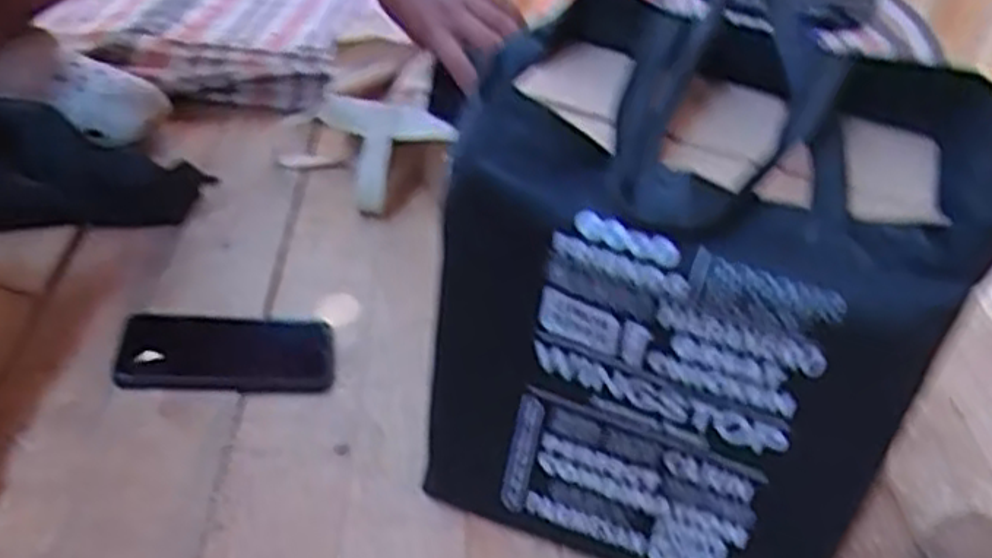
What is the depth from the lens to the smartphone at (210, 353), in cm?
74.6
